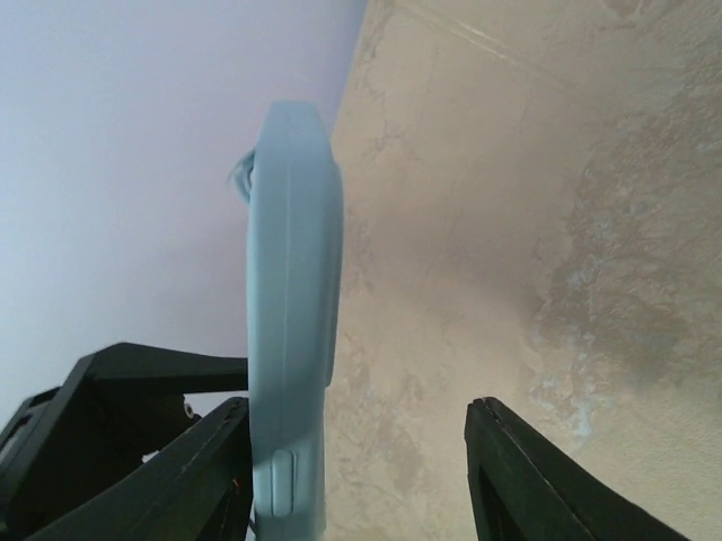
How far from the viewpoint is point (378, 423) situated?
38.0 cm

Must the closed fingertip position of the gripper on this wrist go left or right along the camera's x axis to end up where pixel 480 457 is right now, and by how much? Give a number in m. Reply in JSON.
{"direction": "right", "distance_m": 0.024}

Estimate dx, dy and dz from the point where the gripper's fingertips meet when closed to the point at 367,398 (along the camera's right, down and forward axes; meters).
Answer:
(0.005, 0.087, 0.312)

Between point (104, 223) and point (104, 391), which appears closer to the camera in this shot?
point (104, 391)

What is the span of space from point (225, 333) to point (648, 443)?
0.643 m

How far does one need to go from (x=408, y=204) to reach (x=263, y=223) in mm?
349

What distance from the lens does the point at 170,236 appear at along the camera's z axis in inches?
26.03

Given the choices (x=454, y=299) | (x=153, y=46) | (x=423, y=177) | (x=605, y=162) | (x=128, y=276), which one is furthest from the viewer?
(x=128, y=276)

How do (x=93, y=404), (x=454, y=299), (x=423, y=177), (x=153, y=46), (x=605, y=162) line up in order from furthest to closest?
(x=153, y=46) > (x=423, y=177) > (x=454, y=299) > (x=605, y=162) > (x=93, y=404)

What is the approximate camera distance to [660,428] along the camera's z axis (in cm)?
18.1

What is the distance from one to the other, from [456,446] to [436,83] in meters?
0.315

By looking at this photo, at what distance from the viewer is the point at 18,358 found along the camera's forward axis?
24.46 inches

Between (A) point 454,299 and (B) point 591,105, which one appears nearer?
(B) point 591,105

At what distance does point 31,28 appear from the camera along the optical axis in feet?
1.786

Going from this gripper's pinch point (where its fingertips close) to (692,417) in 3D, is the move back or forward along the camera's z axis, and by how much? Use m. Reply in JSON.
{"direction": "forward", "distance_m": 0.077}

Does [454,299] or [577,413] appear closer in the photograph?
[577,413]

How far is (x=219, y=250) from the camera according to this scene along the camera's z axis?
0.693m

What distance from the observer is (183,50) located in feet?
2.012

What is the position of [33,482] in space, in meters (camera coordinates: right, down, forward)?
(-0.093, 0.061, 0.124)

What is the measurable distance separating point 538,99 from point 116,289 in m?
0.616

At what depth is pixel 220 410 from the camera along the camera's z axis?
84 mm

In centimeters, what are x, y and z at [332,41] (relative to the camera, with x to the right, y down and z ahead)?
(-4.5, -35.5, 68.6)

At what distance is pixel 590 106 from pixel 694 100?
57 mm

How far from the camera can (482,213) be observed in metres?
0.314

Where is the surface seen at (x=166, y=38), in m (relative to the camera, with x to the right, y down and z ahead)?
(-0.268, -0.316, 0.602)

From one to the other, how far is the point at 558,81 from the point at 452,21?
180mm

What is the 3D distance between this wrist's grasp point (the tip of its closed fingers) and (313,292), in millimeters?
37
